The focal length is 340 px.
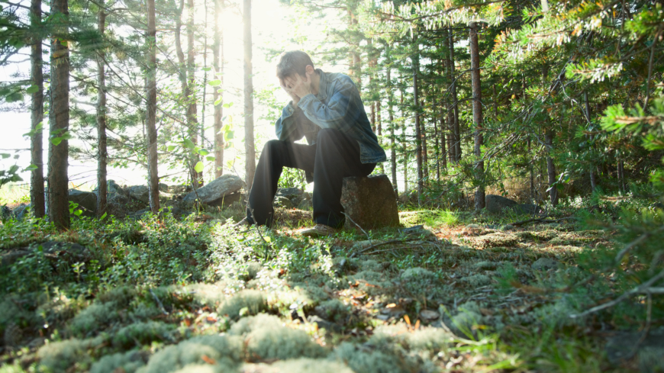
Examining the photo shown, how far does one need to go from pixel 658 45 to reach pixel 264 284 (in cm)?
272

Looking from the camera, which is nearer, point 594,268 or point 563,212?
point 594,268

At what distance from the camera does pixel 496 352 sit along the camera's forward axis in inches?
44.9

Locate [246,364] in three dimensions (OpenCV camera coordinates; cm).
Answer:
(-29, 59, 113)

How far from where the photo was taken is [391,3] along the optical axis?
9.34 feet

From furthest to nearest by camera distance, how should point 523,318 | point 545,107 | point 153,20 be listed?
1. point 153,20
2. point 545,107
3. point 523,318

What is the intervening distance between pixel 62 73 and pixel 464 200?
27.2 ft

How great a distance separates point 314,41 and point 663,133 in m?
12.6

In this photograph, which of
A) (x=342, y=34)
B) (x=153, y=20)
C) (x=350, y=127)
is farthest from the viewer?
(x=342, y=34)

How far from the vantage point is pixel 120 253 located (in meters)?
2.40

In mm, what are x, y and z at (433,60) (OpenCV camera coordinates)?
(3284, -4089, 11055)

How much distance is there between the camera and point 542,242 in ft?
9.61

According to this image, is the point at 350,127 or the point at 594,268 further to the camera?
the point at 350,127

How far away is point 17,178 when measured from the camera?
223cm

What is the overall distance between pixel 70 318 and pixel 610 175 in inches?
264

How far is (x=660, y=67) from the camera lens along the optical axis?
6.89ft

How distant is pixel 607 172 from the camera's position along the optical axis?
6246 mm

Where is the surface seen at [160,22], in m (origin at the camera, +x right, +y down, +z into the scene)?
(-5.85, -5.61, 11.63)

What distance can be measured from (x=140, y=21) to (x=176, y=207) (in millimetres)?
3734

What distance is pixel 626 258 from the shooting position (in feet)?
5.10

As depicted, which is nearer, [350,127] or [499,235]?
[499,235]

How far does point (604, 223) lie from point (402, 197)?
9663 mm

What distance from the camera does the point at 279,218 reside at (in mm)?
5480
